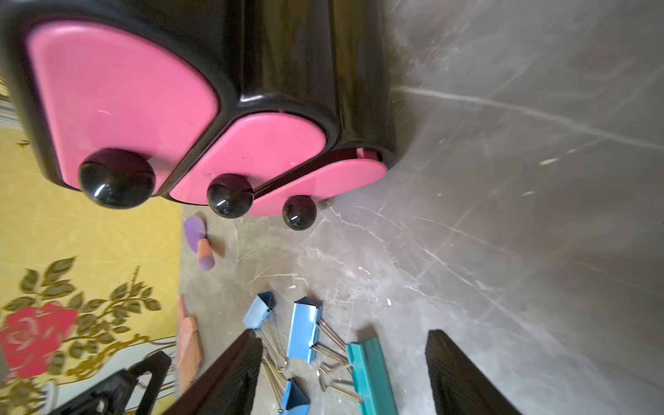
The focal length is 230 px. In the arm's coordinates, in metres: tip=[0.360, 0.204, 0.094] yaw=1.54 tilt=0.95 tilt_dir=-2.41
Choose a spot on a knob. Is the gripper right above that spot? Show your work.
Knob: at (116, 175)
Where the gripper would land: (432, 306)
Offset right in the image ≈ -0.085 m
Offset up in the image ≈ 0.067 m
Image right, in the arm's axes = (cos(yaw), sin(yaw)) = (cos(1.54), sin(1.54)) = (0.031, 1.000)
Image up, in the arm's axes = (-sin(yaw), cos(yaw)) = (-1.000, 0.031)
Move = offset right × image right + offset up × image up = -0.085 × (0.031, 1.000) + 0.067 × (-1.000, 0.031) = (-0.070, -0.083) m
New position = tip + move = (0.360, 0.204) + (-0.070, -0.083) = (0.290, 0.121) m
Distance to move = √((-0.070)² + (-0.083)²) = 0.109 m
Lined up (within 0.02 m)? 0.109 ≥ 0.02, so no
